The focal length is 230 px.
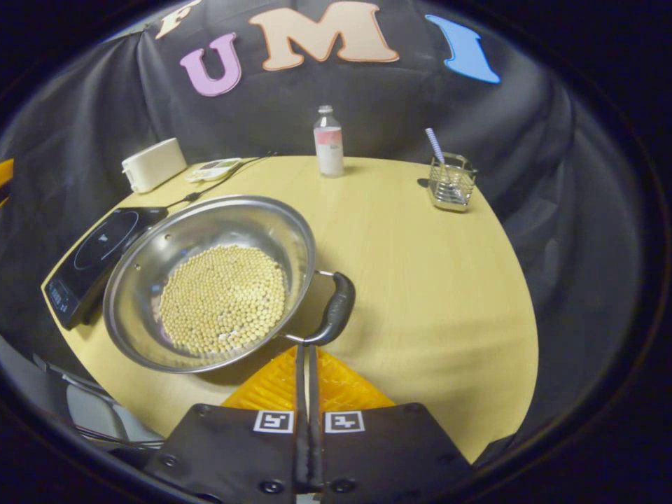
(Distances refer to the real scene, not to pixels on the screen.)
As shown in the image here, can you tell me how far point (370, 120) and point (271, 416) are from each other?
0.701 m

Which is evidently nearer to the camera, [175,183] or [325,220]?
[325,220]

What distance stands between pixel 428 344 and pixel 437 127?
0.613m

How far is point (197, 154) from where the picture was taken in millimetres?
722

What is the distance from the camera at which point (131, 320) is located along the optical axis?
0.560 feet

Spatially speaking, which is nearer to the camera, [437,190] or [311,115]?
[437,190]

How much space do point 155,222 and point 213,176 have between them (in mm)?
305

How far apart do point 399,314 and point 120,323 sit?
324mm

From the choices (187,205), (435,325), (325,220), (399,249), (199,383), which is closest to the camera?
(199,383)

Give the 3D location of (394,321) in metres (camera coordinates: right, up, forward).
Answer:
(0.068, -0.087, 0.237)

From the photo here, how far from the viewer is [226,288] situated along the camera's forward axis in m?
0.249

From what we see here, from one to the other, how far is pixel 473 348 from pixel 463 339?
20mm

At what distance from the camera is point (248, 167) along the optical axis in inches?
24.47

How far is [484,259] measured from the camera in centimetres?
30.3

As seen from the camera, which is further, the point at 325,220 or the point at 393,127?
the point at 393,127

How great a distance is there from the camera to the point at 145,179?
50.7 centimetres

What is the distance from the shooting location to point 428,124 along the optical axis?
49.9cm

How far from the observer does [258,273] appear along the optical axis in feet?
0.878

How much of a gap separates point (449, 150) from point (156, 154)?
0.928 metres

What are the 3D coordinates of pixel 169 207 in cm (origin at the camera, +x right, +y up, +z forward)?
(-42.7, 13.8, 46.1)

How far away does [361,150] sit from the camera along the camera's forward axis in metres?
0.624

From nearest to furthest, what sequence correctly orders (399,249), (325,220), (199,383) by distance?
(199,383)
(399,249)
(325,220)

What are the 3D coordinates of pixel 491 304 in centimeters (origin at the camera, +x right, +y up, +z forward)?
(21.2, -7.5, 24.2)
